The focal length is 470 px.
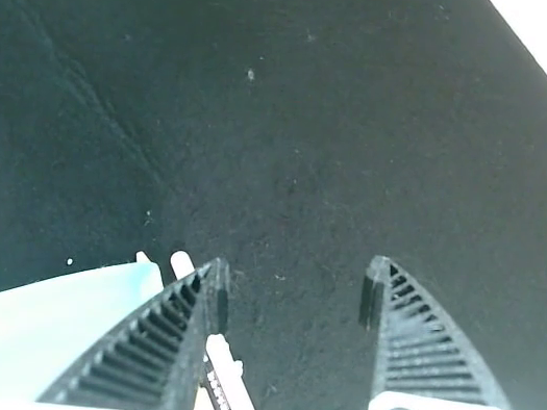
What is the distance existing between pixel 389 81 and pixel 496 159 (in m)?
0.095

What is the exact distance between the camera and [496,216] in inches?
13.27

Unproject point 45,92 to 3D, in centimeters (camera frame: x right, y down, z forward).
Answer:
(-13.5, -6.7, 27.3)

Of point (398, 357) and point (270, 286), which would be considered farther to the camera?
point (270, 286)

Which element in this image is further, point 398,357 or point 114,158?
point 114,158

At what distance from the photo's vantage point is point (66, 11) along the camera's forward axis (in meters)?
0.281

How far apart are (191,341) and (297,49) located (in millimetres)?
250

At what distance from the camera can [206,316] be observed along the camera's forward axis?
0.407 feet

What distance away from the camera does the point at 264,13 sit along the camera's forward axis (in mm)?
311

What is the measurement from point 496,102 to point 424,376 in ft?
1.003

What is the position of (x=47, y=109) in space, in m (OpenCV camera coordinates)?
(-0.134, -0.056, 0.273)

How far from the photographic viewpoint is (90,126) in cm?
27.7

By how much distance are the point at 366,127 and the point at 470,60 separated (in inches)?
3.76

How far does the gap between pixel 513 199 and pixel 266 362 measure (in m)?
0.206

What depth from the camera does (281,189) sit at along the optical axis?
11.88 inches

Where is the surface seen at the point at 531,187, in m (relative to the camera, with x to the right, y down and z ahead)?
(0.183, -0.012, 0.345)

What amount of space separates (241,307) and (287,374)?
5.0 centimetres

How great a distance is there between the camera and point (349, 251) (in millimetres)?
309

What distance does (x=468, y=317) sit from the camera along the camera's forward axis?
1.066 feet

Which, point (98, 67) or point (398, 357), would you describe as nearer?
point (398, 357)

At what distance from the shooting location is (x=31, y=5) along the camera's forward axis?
27.6 centimetres
